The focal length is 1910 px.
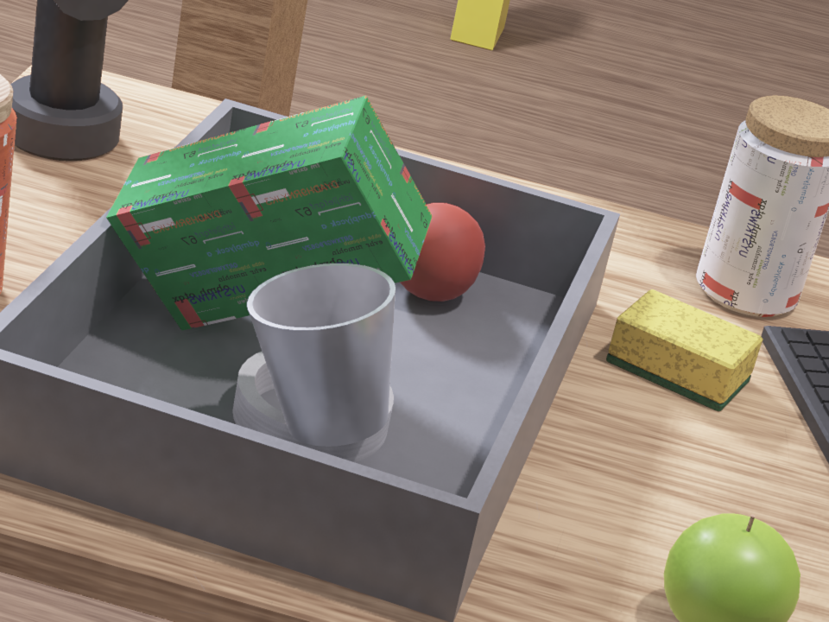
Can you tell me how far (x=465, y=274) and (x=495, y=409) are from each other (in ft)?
0.384

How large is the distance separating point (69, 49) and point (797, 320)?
0.573 m

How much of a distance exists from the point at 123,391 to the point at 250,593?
13.0cm

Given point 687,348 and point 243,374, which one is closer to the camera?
point 243,374

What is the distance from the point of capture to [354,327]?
106.4 cm

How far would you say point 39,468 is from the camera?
1.079 meters

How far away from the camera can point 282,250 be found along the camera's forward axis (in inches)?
46.57

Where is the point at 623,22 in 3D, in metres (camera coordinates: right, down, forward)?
(0.467, -0.645, 4.287)

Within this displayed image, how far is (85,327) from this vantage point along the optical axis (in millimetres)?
1216

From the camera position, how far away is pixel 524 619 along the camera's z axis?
1059 mm

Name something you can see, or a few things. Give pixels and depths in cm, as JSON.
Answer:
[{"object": "cup", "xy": [328, 361], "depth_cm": 107.1}, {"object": "box", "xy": [269, 209], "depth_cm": 116.3}]

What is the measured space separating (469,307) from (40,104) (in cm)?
36.2

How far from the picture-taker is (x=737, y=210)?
1.382m

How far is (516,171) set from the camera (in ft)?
11.537

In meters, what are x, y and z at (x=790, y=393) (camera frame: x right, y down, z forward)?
(0.260, 0.057, 1.323)

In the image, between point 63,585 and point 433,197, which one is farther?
point 433,197

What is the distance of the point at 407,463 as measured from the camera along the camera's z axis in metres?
1.165

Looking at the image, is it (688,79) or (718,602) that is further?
(688,79)
